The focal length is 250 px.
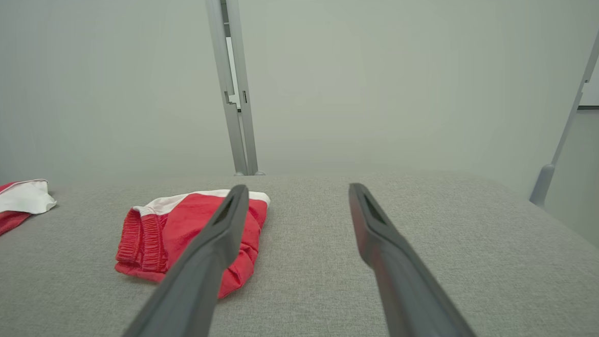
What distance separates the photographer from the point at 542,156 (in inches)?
31.73

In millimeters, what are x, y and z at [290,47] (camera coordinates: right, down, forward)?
(-24, -328, 685)

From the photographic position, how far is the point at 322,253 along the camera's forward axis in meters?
0.295

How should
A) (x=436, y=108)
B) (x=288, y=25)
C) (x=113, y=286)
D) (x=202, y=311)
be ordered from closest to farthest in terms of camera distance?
(x=202, y=311) < (x=113, y=286) < (x=288, y=25) < (x=436, y=108)

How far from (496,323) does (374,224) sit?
0.756 feet

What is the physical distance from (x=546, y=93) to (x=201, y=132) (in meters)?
1.029

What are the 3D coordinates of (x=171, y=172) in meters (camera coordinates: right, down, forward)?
(-0.432, 0.013, 0.834)

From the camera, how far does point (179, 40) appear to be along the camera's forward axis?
0.679 metres

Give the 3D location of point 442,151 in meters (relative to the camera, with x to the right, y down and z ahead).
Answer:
(0.445, -0.054, 0.799)

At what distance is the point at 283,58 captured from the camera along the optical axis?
0.697m

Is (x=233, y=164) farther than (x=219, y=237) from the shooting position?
Yes

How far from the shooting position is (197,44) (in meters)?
0.683

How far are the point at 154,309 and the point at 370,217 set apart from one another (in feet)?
0.227

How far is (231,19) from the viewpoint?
662 mm

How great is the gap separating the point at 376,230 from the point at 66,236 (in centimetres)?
44.6

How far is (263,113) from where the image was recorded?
2.494ft

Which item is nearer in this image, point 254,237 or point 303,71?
point 254,237

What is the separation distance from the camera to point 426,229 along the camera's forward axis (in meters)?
0.333

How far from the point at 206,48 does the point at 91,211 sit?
1.656ft

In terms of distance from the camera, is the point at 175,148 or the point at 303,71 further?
the point at 175,148

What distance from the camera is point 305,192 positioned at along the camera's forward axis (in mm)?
435

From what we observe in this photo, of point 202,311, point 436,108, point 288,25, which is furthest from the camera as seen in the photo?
point 436,108

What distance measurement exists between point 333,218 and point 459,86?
62.3cm
